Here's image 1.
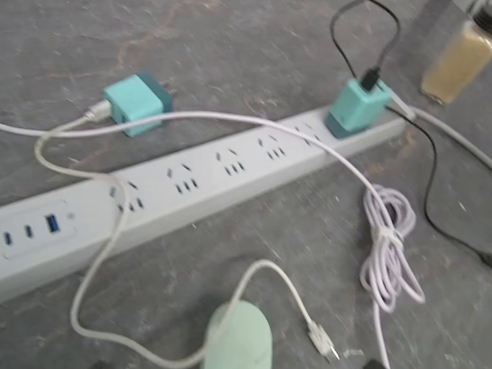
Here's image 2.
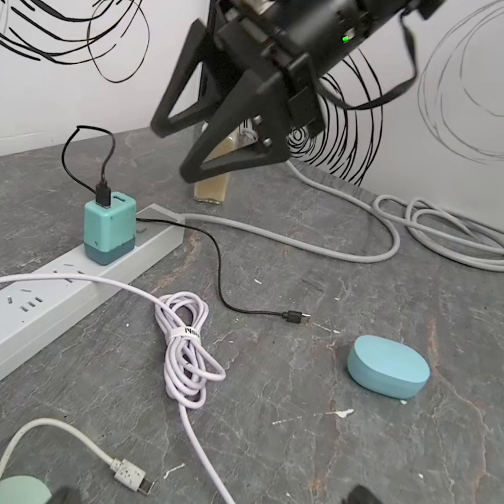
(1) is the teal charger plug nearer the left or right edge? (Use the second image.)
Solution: left
